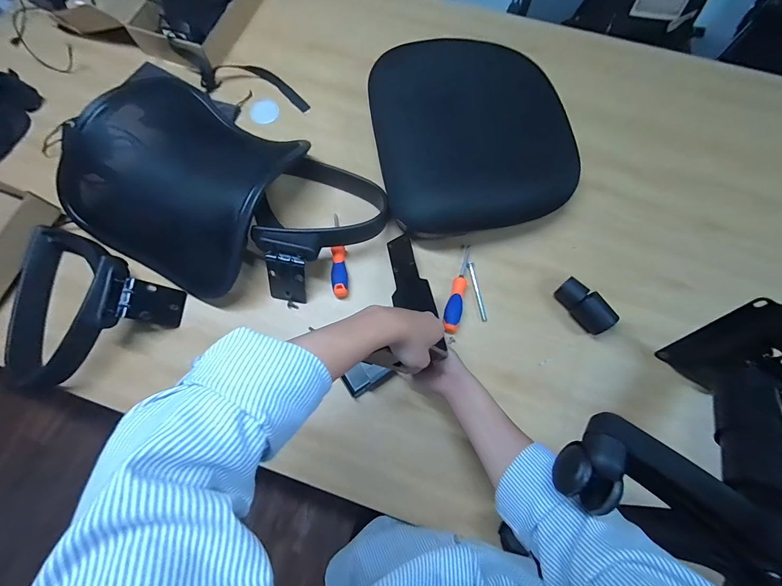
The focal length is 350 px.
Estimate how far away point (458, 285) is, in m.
0.674
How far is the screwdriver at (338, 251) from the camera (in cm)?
70.8
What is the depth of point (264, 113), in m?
0.833
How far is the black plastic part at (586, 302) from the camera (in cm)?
66.3
